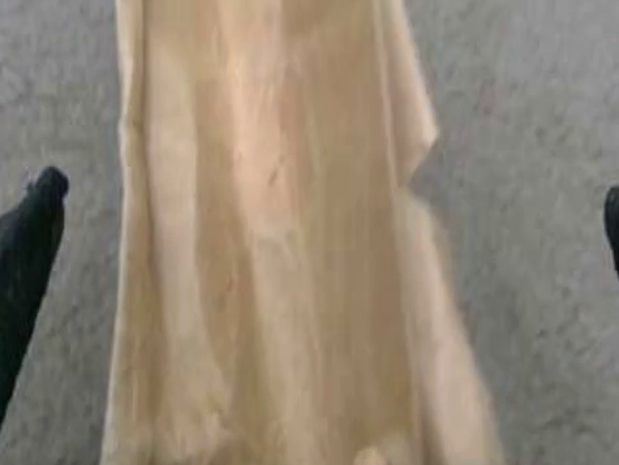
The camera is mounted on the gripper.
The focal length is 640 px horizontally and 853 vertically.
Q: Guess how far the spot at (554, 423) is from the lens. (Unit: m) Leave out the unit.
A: 0.175
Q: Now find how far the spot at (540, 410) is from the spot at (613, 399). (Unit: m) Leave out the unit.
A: 0.023
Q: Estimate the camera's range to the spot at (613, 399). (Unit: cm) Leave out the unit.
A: 18.2
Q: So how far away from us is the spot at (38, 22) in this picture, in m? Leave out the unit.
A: 0.192
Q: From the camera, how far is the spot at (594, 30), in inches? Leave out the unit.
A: 9.7
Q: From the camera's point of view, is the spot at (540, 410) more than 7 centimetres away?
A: yep
